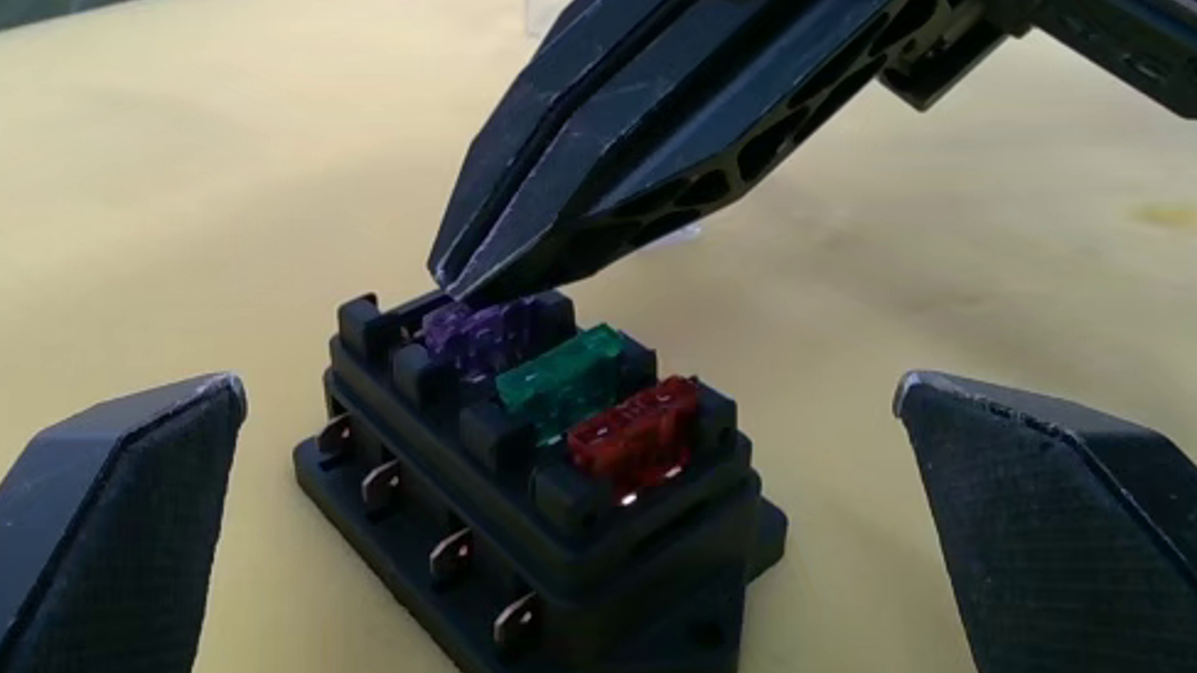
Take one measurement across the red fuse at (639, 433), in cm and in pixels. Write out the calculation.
Physical size ~ 1.2 cm
Edge pixels: (623, 401), (663, 480)
Size in the image = sqrt((663 - 623)**2 + (480 - 401)**2) = 89 px
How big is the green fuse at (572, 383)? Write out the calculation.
Physical size ~ 1.6 cm
Edge pixels: (517, 411), (618, 361)
Size in the image = sqrt((618 - 517)**2 + (411 - 361)**2) = 113 px
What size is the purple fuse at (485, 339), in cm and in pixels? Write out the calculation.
Physical size ~ 1.7 cm
Edge pixels: (426, 344), (536, 336)
Size in the image = sqrt((536 - 426)**2 + (344 - 336)**2) = 110 px
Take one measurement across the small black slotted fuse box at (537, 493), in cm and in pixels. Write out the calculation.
Physical size ~ 5.1 cm
Edge pixels: (408, 607), (672, 375)
Size in the image = sqrt((672 - 408)**2 + (607 - 375)**2) = 351 px
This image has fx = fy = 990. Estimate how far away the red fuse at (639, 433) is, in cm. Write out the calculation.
Distance from the camera = focal length * physical size / size in the image = 990 * 1.2 / 89 = 13.3 cm
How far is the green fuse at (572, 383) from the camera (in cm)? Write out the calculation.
Distance from the camera = focal length * physical size / size in the image = 990 * 1.6 / 113 = 14.0 cm
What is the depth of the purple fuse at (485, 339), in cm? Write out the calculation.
Distance from the camera = focal length * physical size / size in the image = 990 * 1.7 / 110 = 15.3 cm
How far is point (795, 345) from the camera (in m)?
0.202
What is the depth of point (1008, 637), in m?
0.083
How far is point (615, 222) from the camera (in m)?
0.136
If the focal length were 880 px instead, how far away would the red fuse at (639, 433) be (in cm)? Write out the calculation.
Distance from the camera = focal length * physical size / size in the image = 880 * 1.2 / 89 = 11.9 cm
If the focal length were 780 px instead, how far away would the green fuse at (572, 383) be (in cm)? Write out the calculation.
Distance from the camera = focal length * physical size / size in the image = 780 * 1.6 / 113 = 11.0 cm
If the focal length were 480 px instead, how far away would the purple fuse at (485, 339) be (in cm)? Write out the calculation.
Distance from the camera = focal length * physical size / size in the image = 480 * 1.7 / 110 = 7.4 cm
